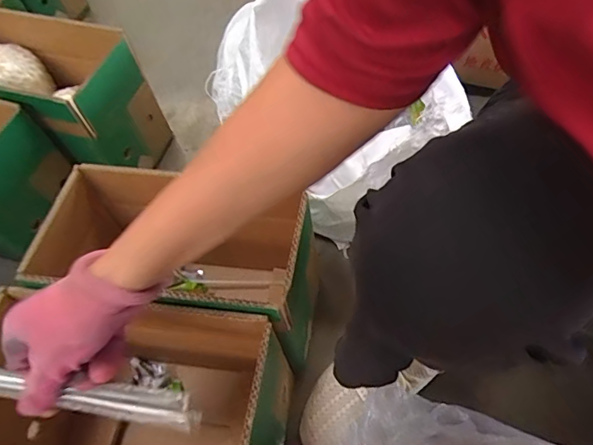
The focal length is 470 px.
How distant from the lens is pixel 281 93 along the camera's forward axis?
0.319m

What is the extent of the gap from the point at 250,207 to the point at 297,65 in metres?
0.104

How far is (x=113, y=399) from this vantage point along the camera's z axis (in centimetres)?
39.0

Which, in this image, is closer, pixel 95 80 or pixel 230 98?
pixel 95 80

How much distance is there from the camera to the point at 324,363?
64.1 centimetres

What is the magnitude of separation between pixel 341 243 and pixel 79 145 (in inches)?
15.55

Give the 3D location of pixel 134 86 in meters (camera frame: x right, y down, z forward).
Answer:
(-0.235, -0.200, 0.703)

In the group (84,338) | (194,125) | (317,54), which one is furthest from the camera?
(194,125)

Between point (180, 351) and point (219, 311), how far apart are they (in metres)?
0.159

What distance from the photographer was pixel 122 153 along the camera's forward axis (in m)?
0.731

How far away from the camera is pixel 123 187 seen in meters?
0.614

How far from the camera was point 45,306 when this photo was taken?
1.137ft

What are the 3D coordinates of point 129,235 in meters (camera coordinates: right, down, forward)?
(-0.113, 0.008, 0.339)

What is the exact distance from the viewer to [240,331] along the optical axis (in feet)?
1.622

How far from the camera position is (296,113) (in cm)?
31.9

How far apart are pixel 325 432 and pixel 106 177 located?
0.401 meters

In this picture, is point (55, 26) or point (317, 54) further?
point (55, 26)

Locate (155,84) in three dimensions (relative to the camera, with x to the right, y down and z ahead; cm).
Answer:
(-25.6, -25.5, 88.0)

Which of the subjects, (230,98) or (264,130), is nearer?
(264,130)

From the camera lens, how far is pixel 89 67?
749 mm

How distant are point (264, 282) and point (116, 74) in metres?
0.350

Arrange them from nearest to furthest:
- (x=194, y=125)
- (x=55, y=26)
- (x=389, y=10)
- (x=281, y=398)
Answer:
(x=389, y=10), (x=281, y=398), (x=55, y=26), (x=194, y=125)
